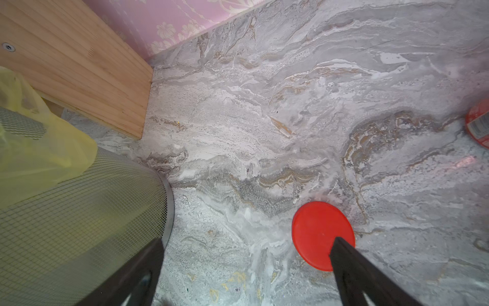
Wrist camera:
**To drag the red lid at (x=320, y=232) toward the middle of the image, which side of it do you hold, left or right?
A: left
B: right**
A

**To tow the bin at (x=79, y=225) further from the centre of the photo, which side of it should the rope be tied to, left or right?
A: left
B: right**
A

**Coming at the red lid at (x=320, y=232) from the side nearest the gripper: is that from the right or left in the image?
A: right
B: left**
B

